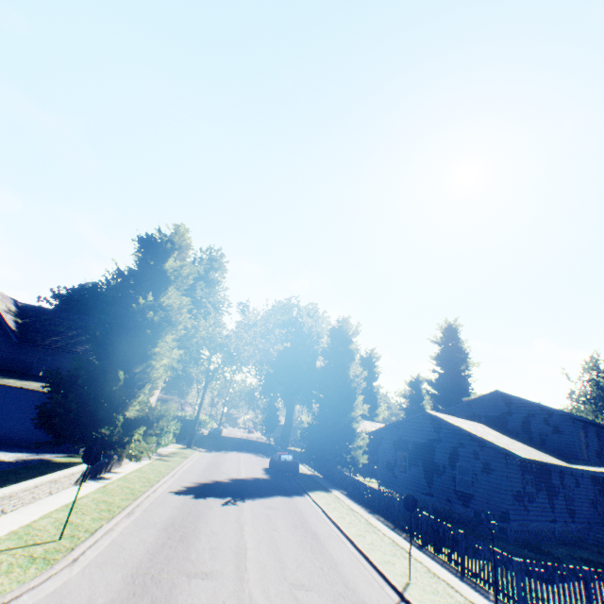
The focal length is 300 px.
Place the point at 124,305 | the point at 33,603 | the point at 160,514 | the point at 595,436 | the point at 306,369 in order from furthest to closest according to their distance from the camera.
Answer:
the point at 306,369 > the point at 595,436 > the point at 124,305 > the point at 160,514 > the point at 33,603

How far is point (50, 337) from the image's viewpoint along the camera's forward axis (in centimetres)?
2745

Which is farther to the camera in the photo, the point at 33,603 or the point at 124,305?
the point at 124,305

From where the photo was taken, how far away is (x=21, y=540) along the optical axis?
25.6 feet

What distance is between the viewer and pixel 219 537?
34.3 ft

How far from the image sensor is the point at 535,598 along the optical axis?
8.95 metres

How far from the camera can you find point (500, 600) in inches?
359

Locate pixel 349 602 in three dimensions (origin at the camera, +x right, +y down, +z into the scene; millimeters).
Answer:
(1229, 7749, 7785)

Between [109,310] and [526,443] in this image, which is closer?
[109,310]

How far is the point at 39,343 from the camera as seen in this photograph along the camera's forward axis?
1030 inches

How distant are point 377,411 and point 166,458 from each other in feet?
138

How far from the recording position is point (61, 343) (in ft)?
88.4

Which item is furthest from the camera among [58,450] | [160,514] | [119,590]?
[58,450]

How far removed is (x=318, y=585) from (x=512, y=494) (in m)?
15.2

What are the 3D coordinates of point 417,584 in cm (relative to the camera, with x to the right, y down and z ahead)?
(354, 864, 923)

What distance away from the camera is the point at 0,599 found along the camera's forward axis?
5.60 metres

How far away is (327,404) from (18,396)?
2394 cm

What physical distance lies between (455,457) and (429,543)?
8760mm

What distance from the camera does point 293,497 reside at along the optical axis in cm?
1834

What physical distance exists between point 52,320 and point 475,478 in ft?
127

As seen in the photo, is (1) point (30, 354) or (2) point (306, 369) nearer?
(1) point (30, 354)

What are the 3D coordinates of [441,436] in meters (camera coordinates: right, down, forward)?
(9.95, 9.62, 21.59)

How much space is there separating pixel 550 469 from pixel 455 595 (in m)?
16.7
